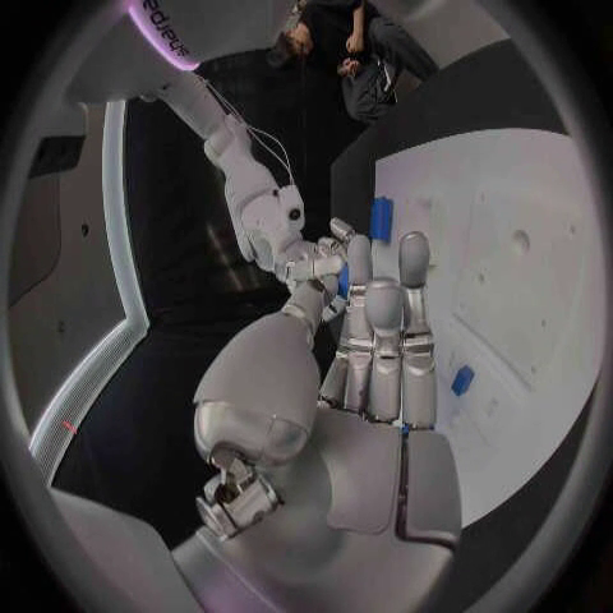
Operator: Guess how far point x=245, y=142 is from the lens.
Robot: About 14 inches
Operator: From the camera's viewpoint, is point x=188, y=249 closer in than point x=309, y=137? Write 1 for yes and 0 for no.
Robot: 0
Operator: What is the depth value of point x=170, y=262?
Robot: About 50 inches
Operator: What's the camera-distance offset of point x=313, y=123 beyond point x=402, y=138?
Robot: About 32 inches
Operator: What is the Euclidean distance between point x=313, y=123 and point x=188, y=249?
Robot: About 53 inches
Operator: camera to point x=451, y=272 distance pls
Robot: About 6 inches
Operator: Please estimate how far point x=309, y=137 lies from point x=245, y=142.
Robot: About 40 inches
